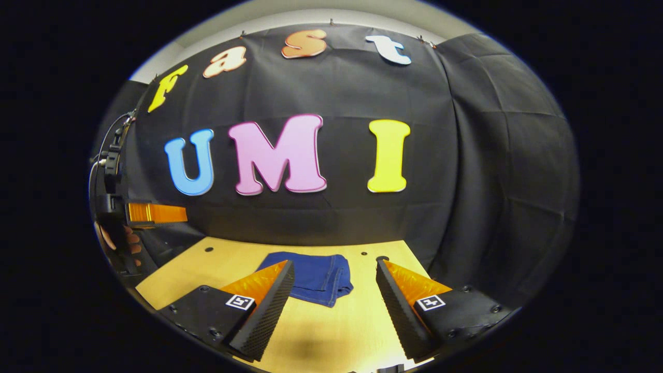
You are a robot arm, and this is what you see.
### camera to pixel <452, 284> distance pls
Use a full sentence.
The z-distance from the camera to pixel <452, 284> is 538 millimeters.

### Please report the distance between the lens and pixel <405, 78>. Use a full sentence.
The z-distance from the camera to pixel <405, 78> is 498 millimeters.

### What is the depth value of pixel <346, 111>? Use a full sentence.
Pixel <346, 111> sits 541 millimeters from the camera.

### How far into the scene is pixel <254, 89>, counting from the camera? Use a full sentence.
The camera sees pixel <254, 89> at a depth of 488 millimeters.

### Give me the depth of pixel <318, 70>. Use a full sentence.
The distance from the camera to pixel <318, 70> is 484 millimeters.

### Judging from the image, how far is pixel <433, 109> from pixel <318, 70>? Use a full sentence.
Pixel <318, 70> lies at a distance from pixel <433, 109> of about 510 millimeters.

